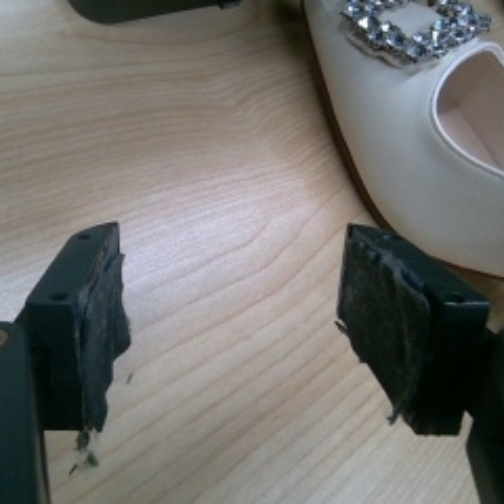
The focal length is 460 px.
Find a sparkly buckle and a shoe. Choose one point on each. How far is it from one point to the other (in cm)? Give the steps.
Sparkly buckle: at (404, 49), depth ≈ 16.0 cm
Shoe: at (494, 183), depth ≈ 14.5 cm
Gap in the image plane ≈ 5.4 cm
Depth gap = 16.0 - 14.5 = 1.5 cm
Total distance = √(gap in the image plane² + depth gap²) = √(5.4² + 1.5²) = 5.6 cm
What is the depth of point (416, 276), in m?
0.076
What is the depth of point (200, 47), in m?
0.185
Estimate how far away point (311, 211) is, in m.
0.171
